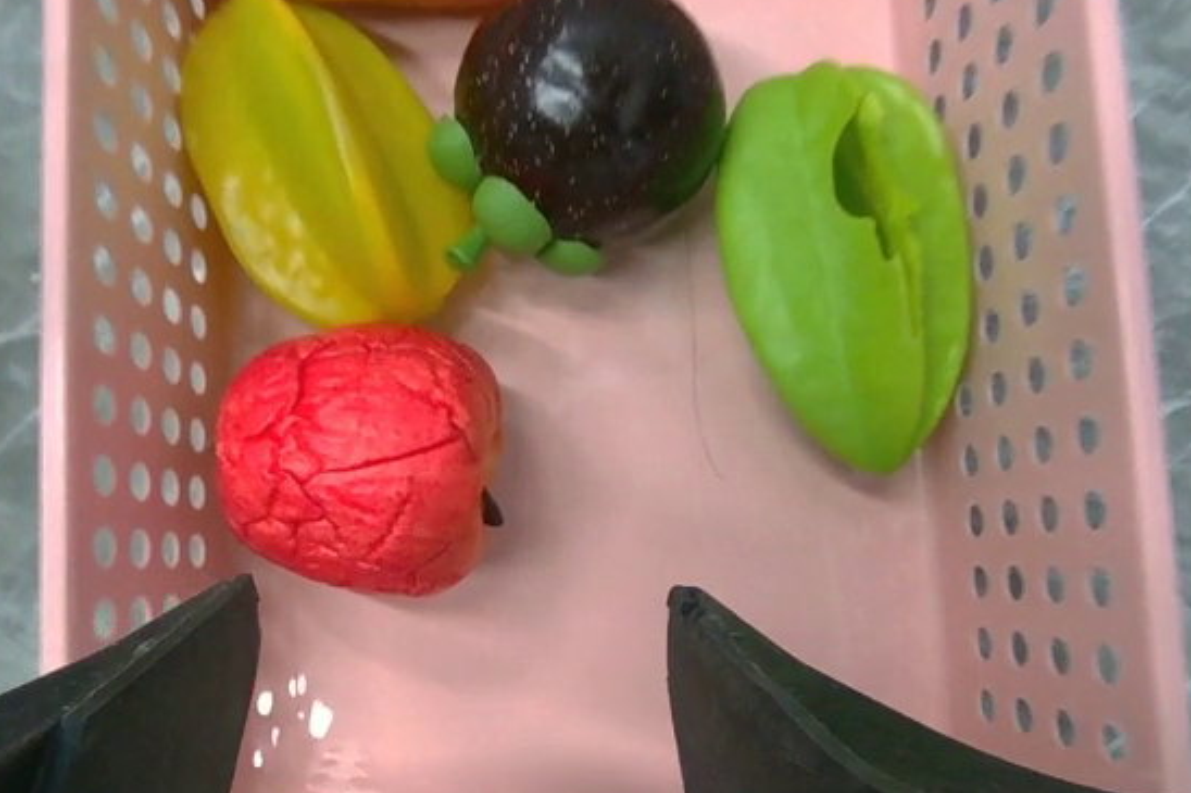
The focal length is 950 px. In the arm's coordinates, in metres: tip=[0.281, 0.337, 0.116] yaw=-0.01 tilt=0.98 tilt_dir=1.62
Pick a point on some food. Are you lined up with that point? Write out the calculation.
Food: at (574, 146)
Spot straight below the gripper: (507, 594)
Gap right in the picture ≈ 0.019 m
Gap up in the picture ≈ 0.099 m
Picture right, in the arm's axes = (cos(yaw), sin(yaw)) = (cos(-0.01), sin(-0.01)) = (1.000, -0.010)
Picture up, in the arm's axes = (-sin(yaw), cos(yaw)) = (0.010, 1.000)
Move = gap right × picture right + gap up × picture up = 0.019 × (1.000, -0.010) + 0.099 × (0.010, 1.000) = (0.020, 0.099) m
Target = tip + move = (0.281, 0.337) + (0.020, 0.099) = (0.301, 0.436) m
Length of the move = √(0.020² + 0.099²) = 0.101 m
Lined up (within 0.02 m)? 0.101 ≥ 0.02, so no
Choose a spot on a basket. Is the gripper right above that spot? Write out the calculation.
Basket: at (459, 772)
Spot straight below the gripper: (507, 594)
Gap right in the picture ≈ -0.013 m
Gap up in the picture ≈ -0.047 m
Picture right, in the arm's axes = (cos(yaw), sin(yaw)) = (cos(-0.01), sin(-0.01)) = (1.000, -0.010)
Picture up, in the arm's axes = (-sin(yaw), cos(yaw)) = (0.010, 1.000)
Move = gap right × picture right + gap up × picture up = -0.013 × (1.000, -0.010) + (-0.047) × (0.010, 1.000) = (-0.013, -0.047) m
Target = tip + move = (0.281, 0.337) + (-0.013, -0.047) = (0.268, 0.290) m
Length of the move = √((-0.013)² + (-0.047)²) = 0.049 m
Lined up (within 0.02 m)? 0.049 ≥ 0.02, so no
